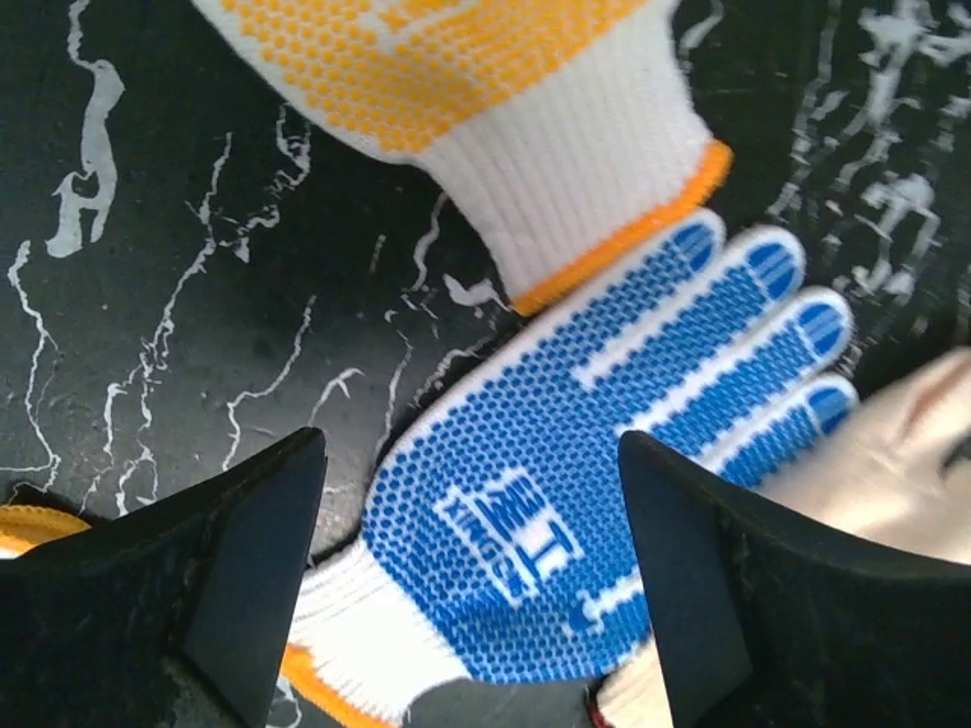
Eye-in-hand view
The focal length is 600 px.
Operator: How distant is the glove near (548, 114) from the gripper fingertips? Measure in millimetres. Number only.
Robot: 94
